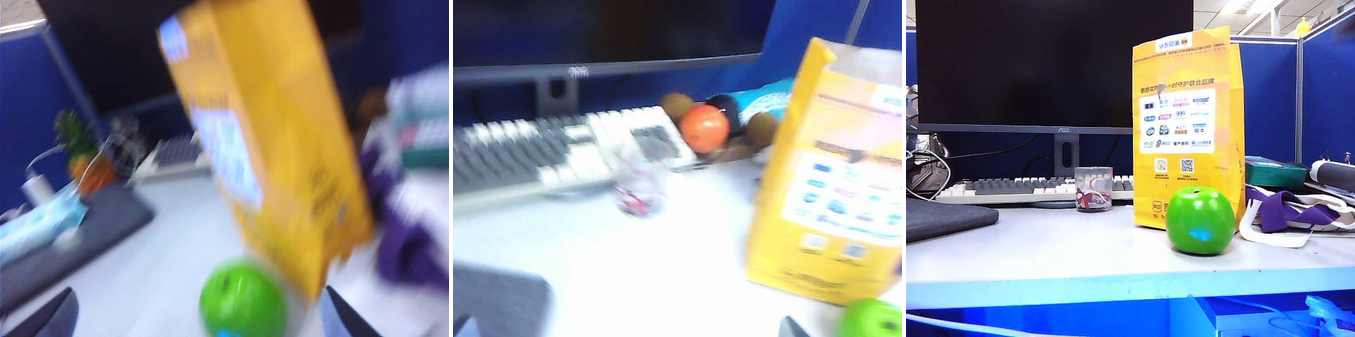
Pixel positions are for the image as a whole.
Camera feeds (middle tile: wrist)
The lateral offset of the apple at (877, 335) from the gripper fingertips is 20.8 centimeters to the right.
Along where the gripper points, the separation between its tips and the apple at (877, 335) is 18.8 centimeters.
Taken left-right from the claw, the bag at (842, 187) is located 17.6 centimeters to the right.
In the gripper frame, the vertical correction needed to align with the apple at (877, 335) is 24.7 centimeters down.
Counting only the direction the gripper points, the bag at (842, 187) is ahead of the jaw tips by 25.9 centimeters.
